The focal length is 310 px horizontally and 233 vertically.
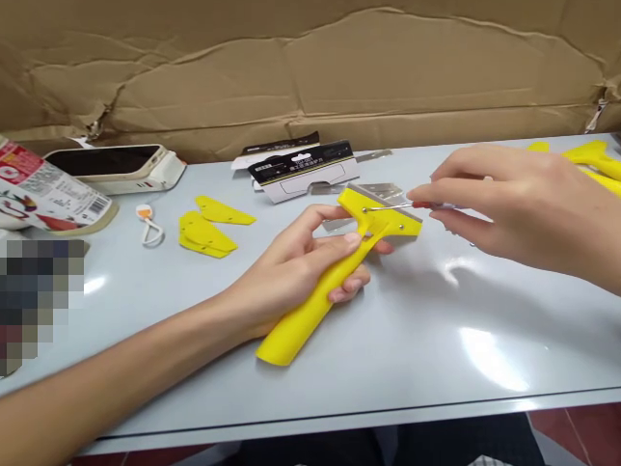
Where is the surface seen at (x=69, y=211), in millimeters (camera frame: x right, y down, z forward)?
(-236, -31, 397)

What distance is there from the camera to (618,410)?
2.102ft

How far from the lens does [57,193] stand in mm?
386

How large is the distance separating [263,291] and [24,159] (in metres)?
0.30

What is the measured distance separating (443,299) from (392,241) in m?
0.09

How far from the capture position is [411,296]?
0.848ft

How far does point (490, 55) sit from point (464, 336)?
395 millimetres

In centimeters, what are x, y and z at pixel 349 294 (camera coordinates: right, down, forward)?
(3.2, 6.4, 24.6)

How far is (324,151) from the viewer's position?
340 mm

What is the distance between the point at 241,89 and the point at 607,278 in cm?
43.7

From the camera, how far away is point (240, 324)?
231mm

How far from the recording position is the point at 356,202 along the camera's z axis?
10.09 inches

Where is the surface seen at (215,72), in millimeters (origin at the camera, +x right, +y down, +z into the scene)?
(-102, -244, 387)

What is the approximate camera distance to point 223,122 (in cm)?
43.2

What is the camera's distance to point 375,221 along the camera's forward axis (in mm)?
266

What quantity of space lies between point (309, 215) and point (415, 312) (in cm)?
14.0

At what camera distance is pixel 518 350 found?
0.676 ft

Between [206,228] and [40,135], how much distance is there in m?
0.29
